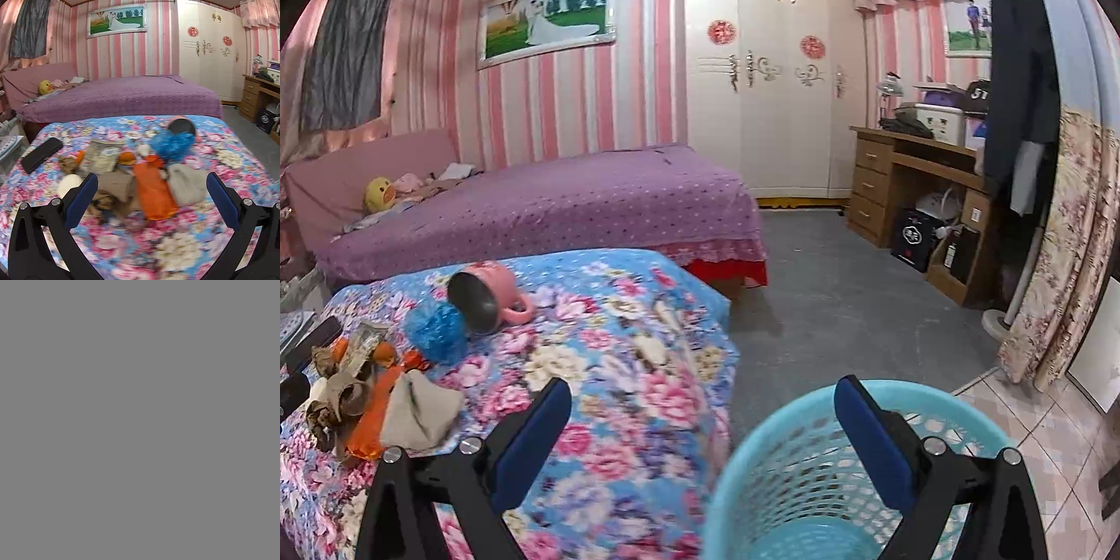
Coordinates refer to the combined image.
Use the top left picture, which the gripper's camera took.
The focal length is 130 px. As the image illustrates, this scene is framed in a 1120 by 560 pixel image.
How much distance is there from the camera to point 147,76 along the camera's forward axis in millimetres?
2227

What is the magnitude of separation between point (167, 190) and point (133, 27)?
3088 millimetres

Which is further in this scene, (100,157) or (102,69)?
(102,69)

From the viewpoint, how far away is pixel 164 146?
27.3cm

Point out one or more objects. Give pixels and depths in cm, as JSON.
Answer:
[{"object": "floral bedspread", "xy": [151, 247], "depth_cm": 13.8}, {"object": "blue pom-pom", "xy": [173, 144], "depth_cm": 27.1}, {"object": "orange bag", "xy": [153, 194], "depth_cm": 21.1}, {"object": "newspaper", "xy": [101, 155], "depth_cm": 29.6}, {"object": "grey rag", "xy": [185, 185], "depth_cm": 20.5}]

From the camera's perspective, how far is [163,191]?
21.6cm

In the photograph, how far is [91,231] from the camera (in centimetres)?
16.1

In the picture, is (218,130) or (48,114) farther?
(48,114)

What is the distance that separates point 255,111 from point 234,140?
1918 mm

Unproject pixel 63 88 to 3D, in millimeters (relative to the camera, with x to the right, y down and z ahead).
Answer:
(-1204, -789, 1719)

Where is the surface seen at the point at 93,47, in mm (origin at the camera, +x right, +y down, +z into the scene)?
(-1073, -2025, 2295)

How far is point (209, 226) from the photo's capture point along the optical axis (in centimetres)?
15.1

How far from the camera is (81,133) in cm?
41.3

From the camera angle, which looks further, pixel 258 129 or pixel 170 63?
pixel 170 63

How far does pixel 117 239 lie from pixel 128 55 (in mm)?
3009

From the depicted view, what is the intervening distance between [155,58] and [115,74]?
93.7cm

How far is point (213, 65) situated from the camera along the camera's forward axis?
1927 mm

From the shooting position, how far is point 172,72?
257.0cm
